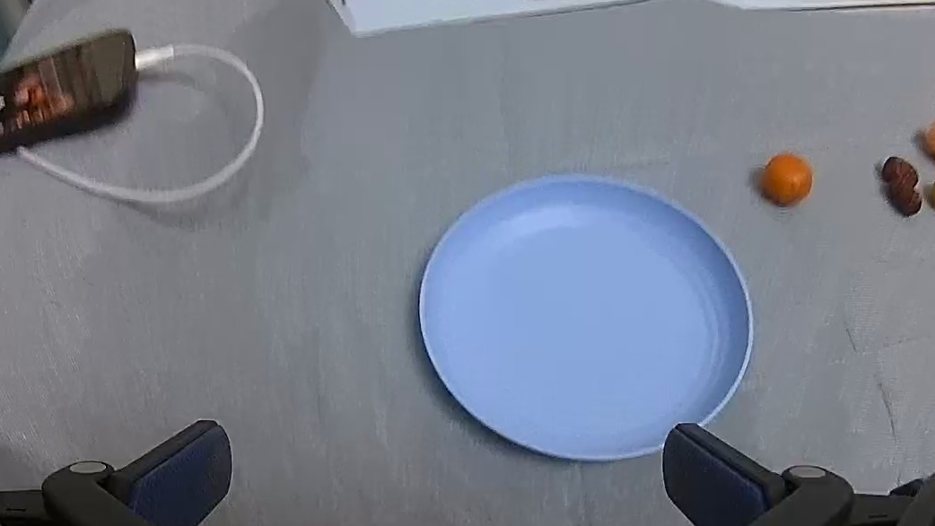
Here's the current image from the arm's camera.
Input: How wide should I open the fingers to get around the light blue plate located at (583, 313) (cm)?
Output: 19.5 centimetres
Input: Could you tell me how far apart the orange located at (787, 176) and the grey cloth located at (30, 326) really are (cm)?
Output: 46.8 centimetres
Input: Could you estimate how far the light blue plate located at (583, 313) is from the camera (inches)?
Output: 15.5 inches
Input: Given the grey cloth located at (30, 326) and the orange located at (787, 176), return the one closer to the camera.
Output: the grey cloth
